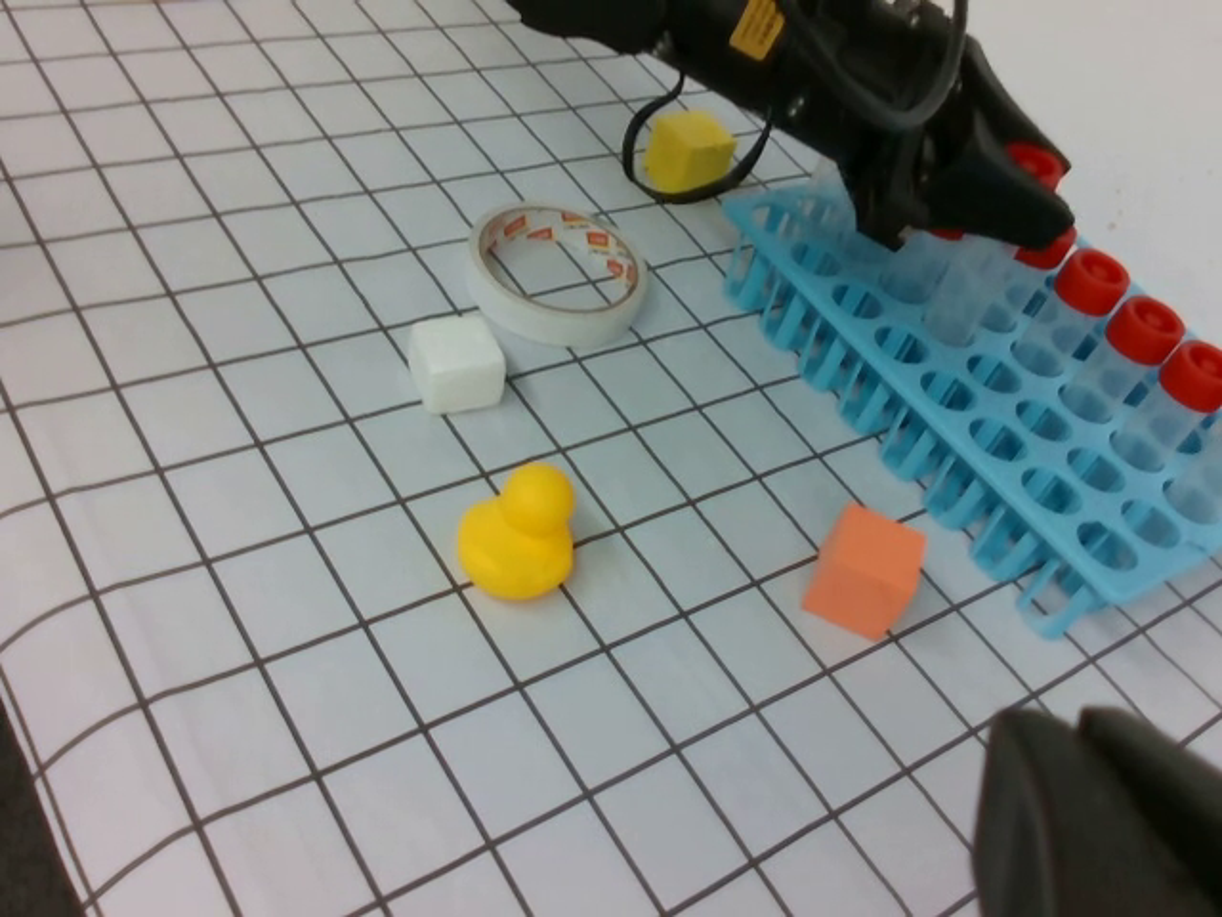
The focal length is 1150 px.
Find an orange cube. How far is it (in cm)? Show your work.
Position in the image: (867, 572)
Opposite edges: (844, 628), (891, 521)
Apparent size = √((891 - 844)² + (628 - 521)²) = 117 px
Real size ≈ 4.9 cm
Distance = focal length · real size / apparent size = 1150 · 4.9 / 117 = 48.2 cm
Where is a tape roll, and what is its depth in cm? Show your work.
Position in the image: (520, 224)
Opposite edges: (467, 255), (643, 299)
Apparent size = √((643 - 467)² + (299 - 255)²) = 181 px
Real size ≈ 9.1 cm
Distance = focal length · real size / apparent size = 1150 · 9.1 / 181 = 57.8 cm
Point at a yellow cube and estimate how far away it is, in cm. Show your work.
Position in the image: (690, 153)
Opposite edges: (648, 151), (734, 151)
Apparent size = 734 - 648 = 86 px
Real size ≈ 5.0 cm
Distance = focal length · real size / apparent size = 1150 · 5.0 / 86 = 66.9 cm
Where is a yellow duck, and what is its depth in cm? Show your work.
Position in the image: (516, 539)
Opposite edges: (516, 470), (516, 598)
Apparent size = 598 - 470 = 128 px
Real size ≈ 5.0 cm
Distance = focal length · real size / apparent size = 1150 · 5.0 / 128 = 44.9 cm
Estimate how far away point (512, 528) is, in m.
0.449
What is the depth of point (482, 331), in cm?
51.9
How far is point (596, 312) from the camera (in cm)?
56.6
